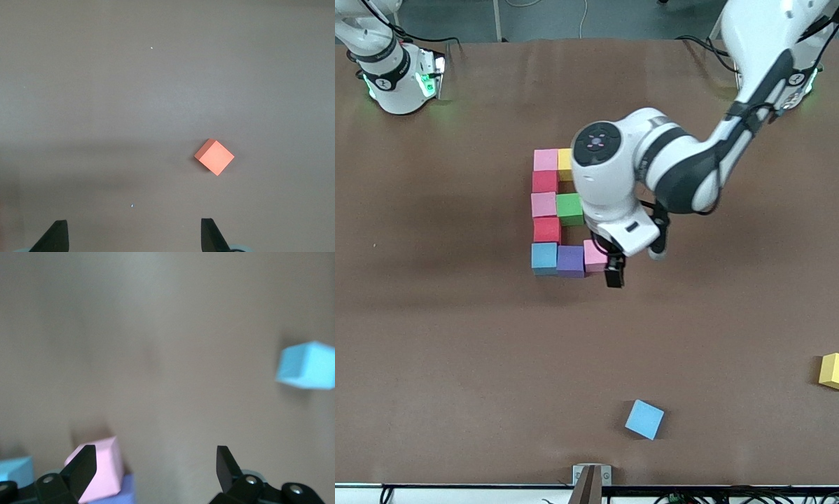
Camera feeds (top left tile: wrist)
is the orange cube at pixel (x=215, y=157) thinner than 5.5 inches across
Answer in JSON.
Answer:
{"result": true}
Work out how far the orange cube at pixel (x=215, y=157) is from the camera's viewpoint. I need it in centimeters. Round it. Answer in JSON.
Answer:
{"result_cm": 52}
